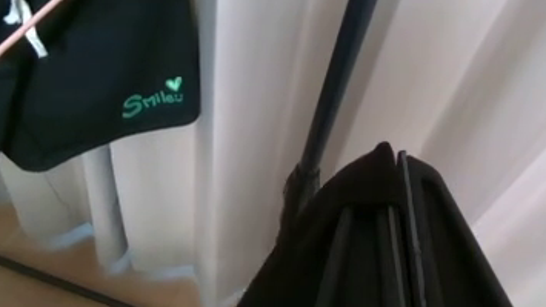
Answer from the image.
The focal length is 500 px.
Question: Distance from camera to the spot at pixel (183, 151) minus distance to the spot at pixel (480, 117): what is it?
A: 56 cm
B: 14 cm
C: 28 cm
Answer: C

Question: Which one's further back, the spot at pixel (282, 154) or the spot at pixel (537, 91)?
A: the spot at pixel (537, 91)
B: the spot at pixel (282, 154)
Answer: B

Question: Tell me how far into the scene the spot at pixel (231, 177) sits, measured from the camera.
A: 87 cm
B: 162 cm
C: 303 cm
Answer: A

